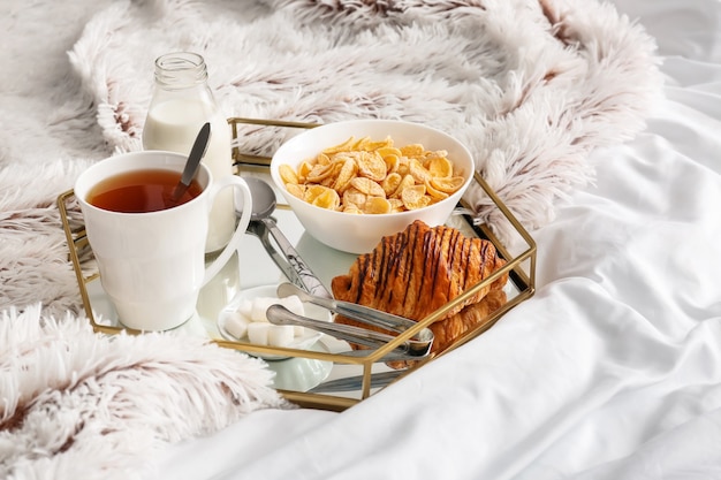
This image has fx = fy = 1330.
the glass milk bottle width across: 2.3 inches.
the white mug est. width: 4.4 inches.
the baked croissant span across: 4.4 inches.
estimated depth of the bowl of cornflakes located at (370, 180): 37.6 inches.
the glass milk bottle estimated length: 5.4 inches.
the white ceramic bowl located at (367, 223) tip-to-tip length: 5.3 inches.
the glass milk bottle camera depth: 35.8 inches.
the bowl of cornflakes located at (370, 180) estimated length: 5.7 inches.
